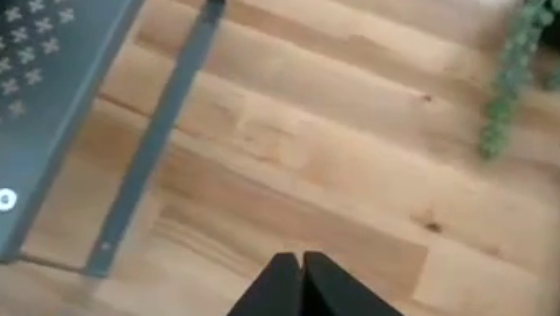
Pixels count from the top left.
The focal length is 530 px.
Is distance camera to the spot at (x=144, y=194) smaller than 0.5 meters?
yes

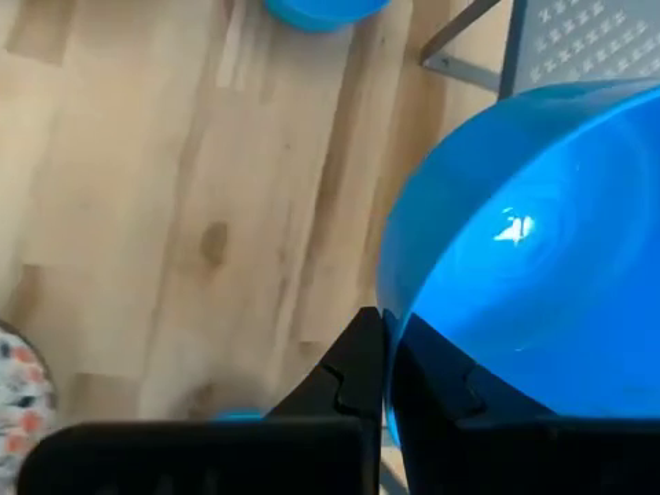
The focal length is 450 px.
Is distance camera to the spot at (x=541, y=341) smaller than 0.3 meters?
yes

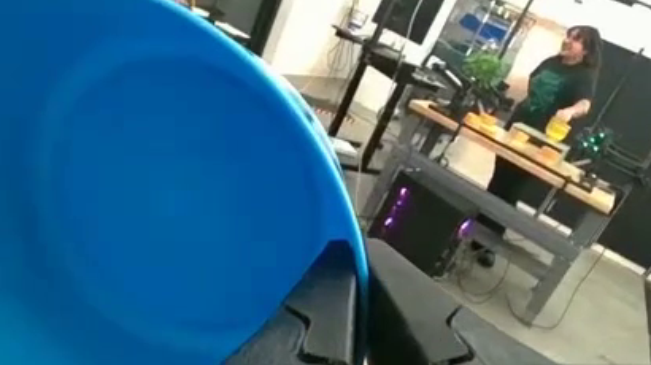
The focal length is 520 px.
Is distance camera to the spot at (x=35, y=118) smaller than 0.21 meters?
yes

